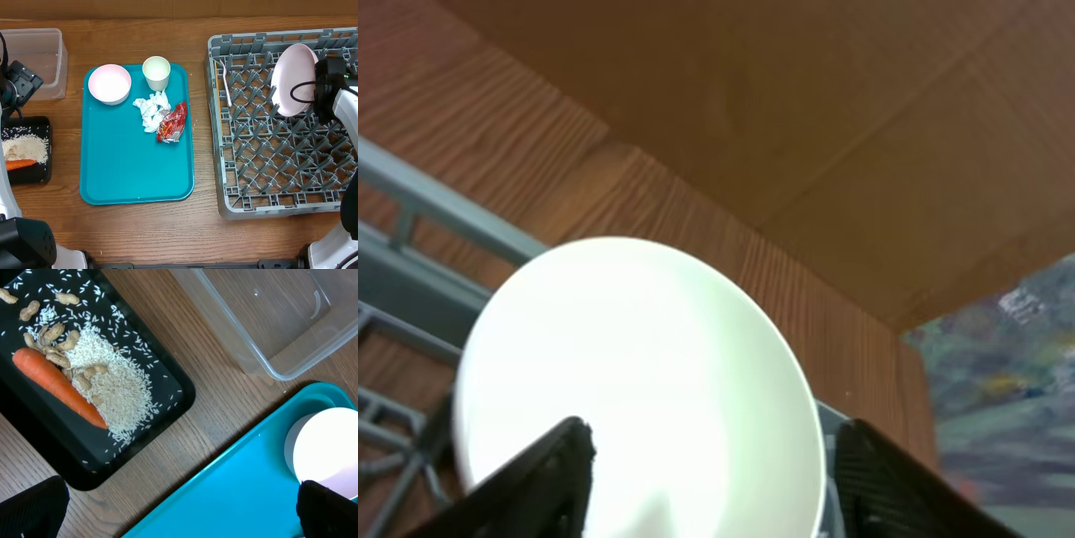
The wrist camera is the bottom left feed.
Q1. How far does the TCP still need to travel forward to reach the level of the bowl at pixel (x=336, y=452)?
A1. 19.9 cm

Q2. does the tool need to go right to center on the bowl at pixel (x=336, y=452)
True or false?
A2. true

